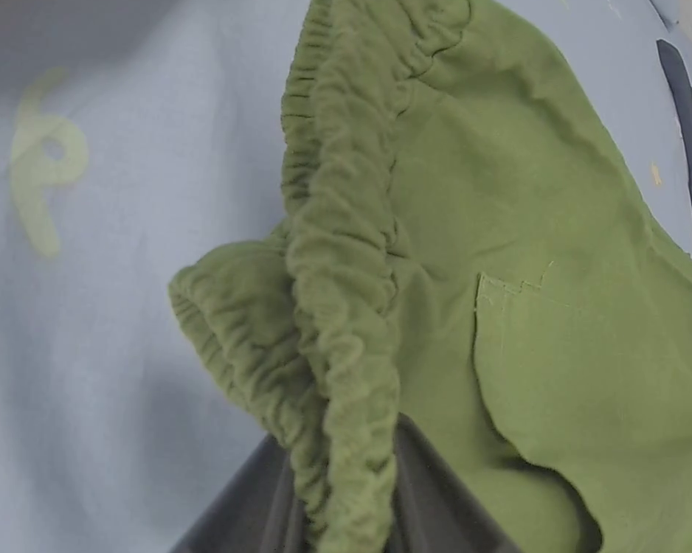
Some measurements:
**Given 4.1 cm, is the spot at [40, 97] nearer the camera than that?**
Nope.

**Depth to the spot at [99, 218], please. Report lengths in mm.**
Depth: 91 mm.

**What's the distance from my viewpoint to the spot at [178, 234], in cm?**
I'd say 10 cm.

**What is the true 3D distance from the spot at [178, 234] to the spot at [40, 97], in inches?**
approx 2 in

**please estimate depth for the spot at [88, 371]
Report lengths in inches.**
It's roughly 3 in from the lens.

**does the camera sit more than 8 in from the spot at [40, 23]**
Nope.

